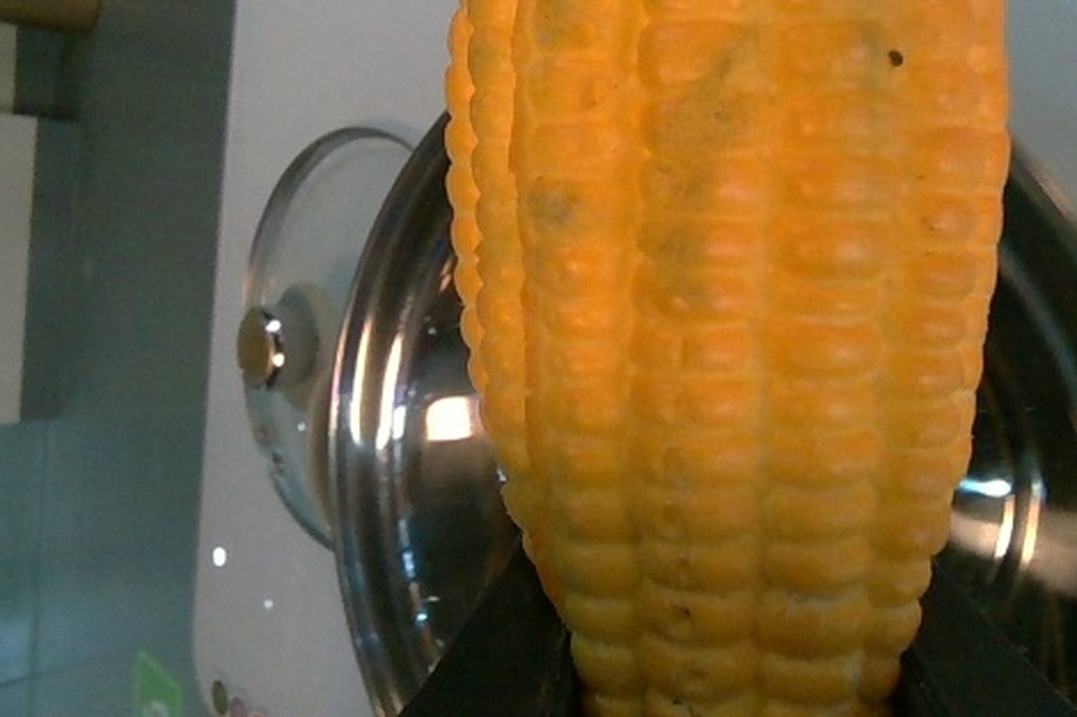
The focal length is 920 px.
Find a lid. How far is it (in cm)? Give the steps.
Pixel: (321, 207)
Edge pixels: (273, 479), (345, 129)
Size in pixels = √((345 − 273)² + (479 − 129)²) = 357 px
Actual size ≈ 21.3 cm
Distance = focal length × actual size / size in pixels = 920 × 21.3 / 357 = 54.9 cm
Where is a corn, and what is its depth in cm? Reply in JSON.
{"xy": [729, 69], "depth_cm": 6.4}
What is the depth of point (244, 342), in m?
0.47
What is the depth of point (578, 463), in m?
0.07
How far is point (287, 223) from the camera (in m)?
0.55
